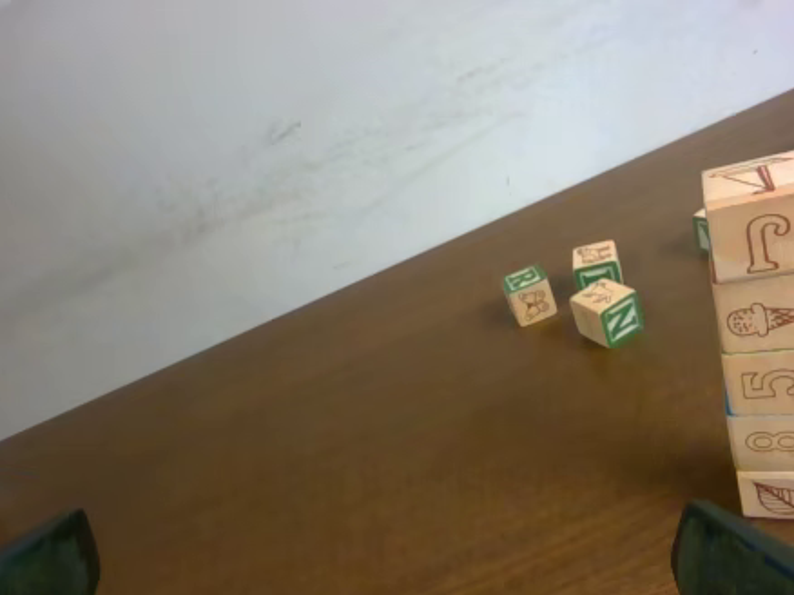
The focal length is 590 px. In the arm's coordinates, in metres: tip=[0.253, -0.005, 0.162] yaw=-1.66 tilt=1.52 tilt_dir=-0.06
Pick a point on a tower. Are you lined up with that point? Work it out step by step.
Tower: pixel (769, 345)
Going straight down, the gripper lands: below the picture
Offset right in the picture: about 0.110 m
Offset up in the picture: about 0.108 m
Picture right, in the arm's axes = (cos(yaw), sin(yaw)) = (cos(-1.66), sin(-1.66)) = (-0.089, -0.996)
Picture up, in the arm's axes = (-sin(yaw), cos(yaw)) = (0.996, -0.089)
Move = offset right * picture right + offset up * picture up = 0.110 * (-0.089, -0.996) + 0.108 * (0.996, -0.089) = (0.098, -0.119) m
Goal = tip + move = (0.253, -0.005) + (0.098, -0.119) = (0.351, -0.124) m
Length of the move = sqrt(0.098^2 + (-0.119)^2) = 0.154 m
Lined up (within 0.02 m)? 0.154 >= 0.02, so no
